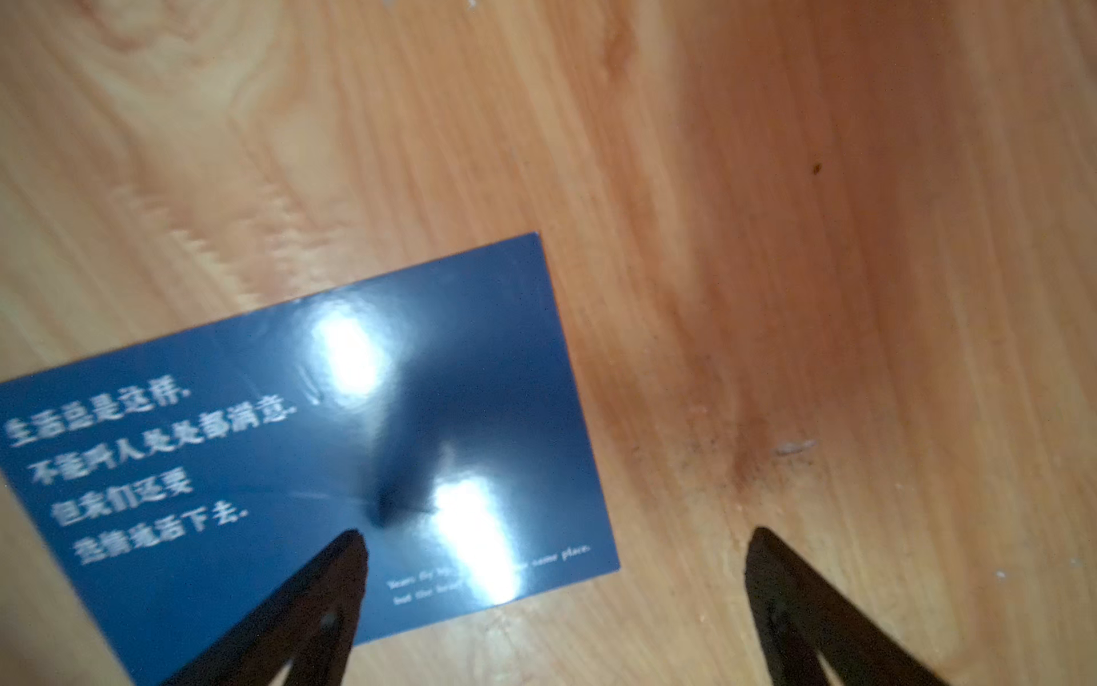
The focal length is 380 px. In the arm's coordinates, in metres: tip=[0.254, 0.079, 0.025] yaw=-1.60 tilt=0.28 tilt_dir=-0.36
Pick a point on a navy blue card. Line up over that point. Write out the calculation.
Navy blue card: at (375, 406)
Spot straight below the gripper: (551, 519)
Gap right in the image ≈ -0.044 m
Gap up in the image ≈ 0.033 m
Image right, in the arm's axes = (cos(yaw), sin(yaw)) = (cos(-1.60), sin(-1.60)) = (-0.029, -1.000)
Image up, in the arm's axes = (-sin(yaw), cos(yaw)) = (1.000, -0.029)
Move = gap right × image right + gap up × image up = -0.044 × (-0.029, -1.000) + 0.033 × (1.000, -0.029) = (0.034, 0.043) m
Target = tip + move = (0.254, 0.079) + (0.034, 0.043) = (0.288, 0.122) m
Distance to move = √(0.034² + 0.043²) = 0.055 m
Lined up before moving (within 0.02 m)? 0.055 ≥ 0.02, so no
